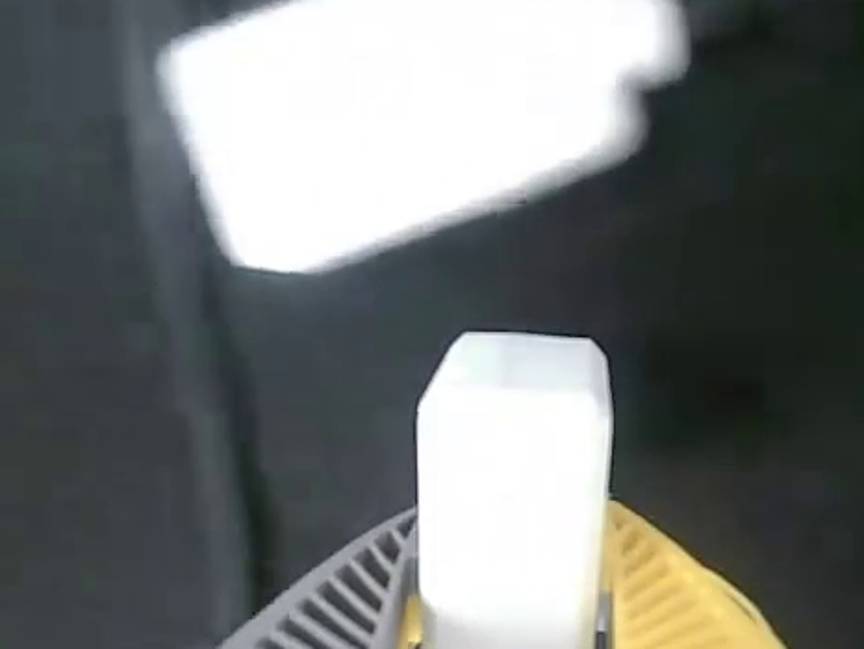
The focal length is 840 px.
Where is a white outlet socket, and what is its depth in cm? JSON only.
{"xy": [418, 117], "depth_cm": 10.6}
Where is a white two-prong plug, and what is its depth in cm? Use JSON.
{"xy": [512, 560], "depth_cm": 10.3}
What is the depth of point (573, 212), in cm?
12.5
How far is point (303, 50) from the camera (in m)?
0.106
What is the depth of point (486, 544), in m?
0.102
